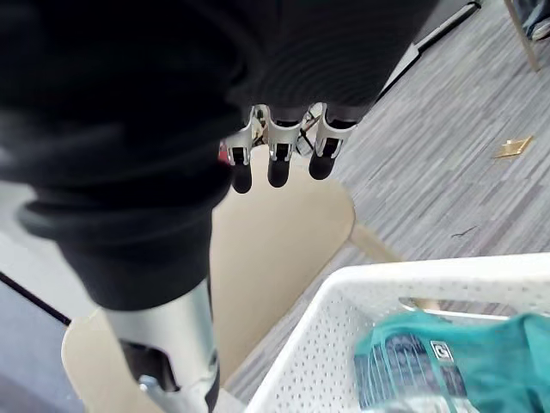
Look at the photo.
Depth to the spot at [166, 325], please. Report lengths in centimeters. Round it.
approx. 6 centimeters
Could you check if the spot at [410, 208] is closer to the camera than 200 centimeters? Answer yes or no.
yes
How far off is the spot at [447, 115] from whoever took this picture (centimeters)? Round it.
approx. 163 centimeters
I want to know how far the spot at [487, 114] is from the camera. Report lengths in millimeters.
approx. 1308 millimeters
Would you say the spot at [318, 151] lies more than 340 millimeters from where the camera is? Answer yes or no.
no
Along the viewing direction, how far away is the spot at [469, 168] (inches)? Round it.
approx. 45 inches
